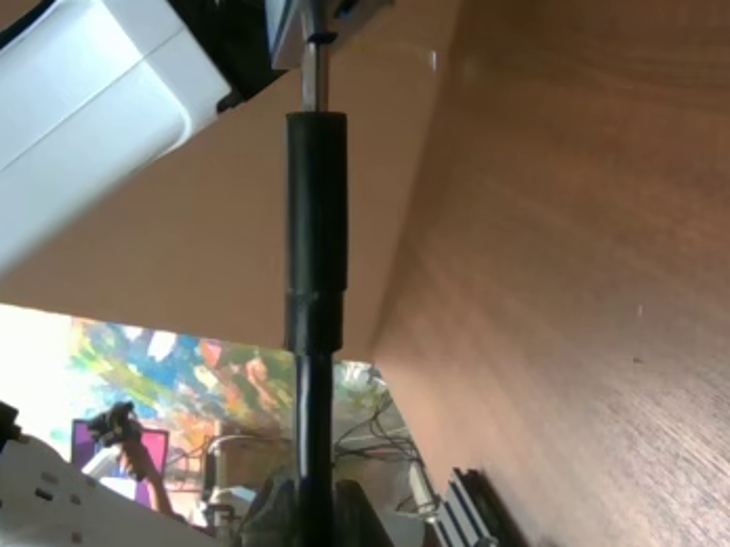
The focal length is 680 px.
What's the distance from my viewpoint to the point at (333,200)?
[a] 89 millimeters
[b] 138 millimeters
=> a
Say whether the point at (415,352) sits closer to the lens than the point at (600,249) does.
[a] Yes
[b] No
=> b
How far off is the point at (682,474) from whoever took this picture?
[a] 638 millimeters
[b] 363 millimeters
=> b
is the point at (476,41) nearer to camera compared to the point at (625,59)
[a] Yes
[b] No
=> b
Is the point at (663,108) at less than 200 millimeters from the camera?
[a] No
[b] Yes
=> a
